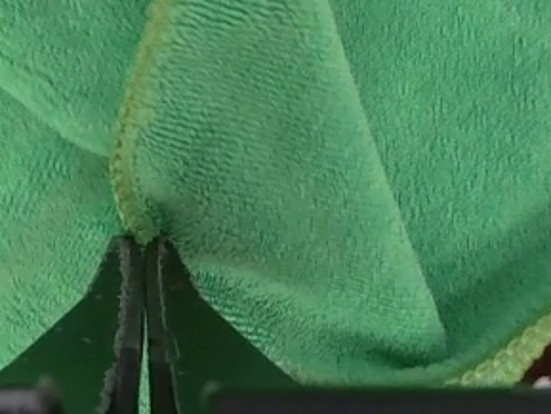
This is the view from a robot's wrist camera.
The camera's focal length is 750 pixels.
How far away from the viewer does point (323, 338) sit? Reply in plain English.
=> The range from the camera to point (323, 338) is 161 mm.
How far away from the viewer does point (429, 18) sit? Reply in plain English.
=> The range from the camera to point (429, 18) is 146 mm.
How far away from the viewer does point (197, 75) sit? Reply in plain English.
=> The range from the camera to point (197, 75) is 131 mm.
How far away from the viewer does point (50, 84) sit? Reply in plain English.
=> The range from the camera to point (50, 84) is 129 mm.
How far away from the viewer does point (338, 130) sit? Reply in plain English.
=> The range from the camera to point (338, 130) is 141 mm.
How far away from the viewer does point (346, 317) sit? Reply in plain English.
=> The range from the camera to point (346, 317) is 159 mm.
